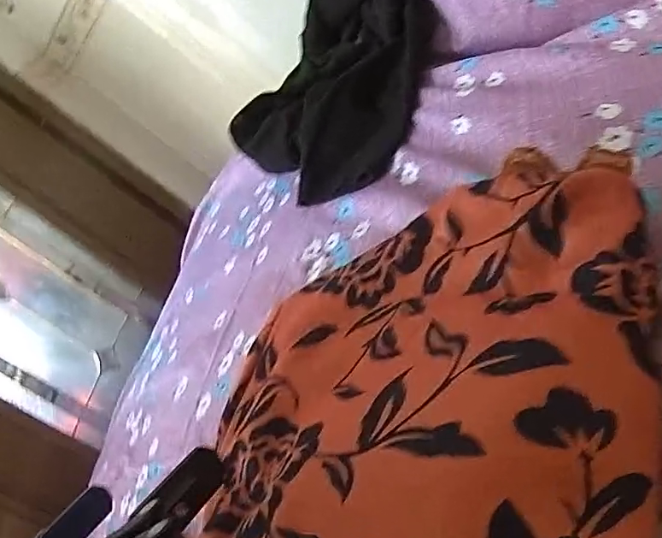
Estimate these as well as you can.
Q1. In this picture, how far from the camera is pixel 357,205? No need to be exact.
A1. About 467 mm

Q2. Checking: how far is pixel 357,205 from pixel 325,203? No need to be exact.
A2. About 60 mm

Q3. is pixel 213,361 further away than 700 mm from cam
Write 1 for yes and 0 for no.
A3. 0

Q4. How far is pixel 216,263 from where the picture was taken? No need to be exact.
A4. About 671 mm

Q5. From where this photo was taken, how far away is pixel 265,96? No need to be exact.
A5. About 597 mm

Q6. how much further back is pixel 325,203 compared to pixel 456,486
No need to be exact.
A6. About 376 mm

Q7. Camera-to-pixel 107,316 range? No need to be exact.
A7. About 1063 mm

